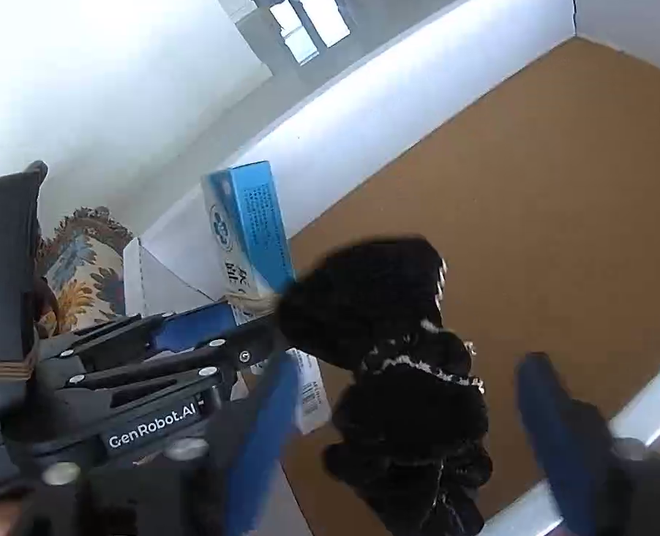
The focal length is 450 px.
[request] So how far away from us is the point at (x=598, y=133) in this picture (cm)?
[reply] 28.0 centimetres
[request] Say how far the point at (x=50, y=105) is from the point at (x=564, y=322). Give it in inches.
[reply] 80.2 inches
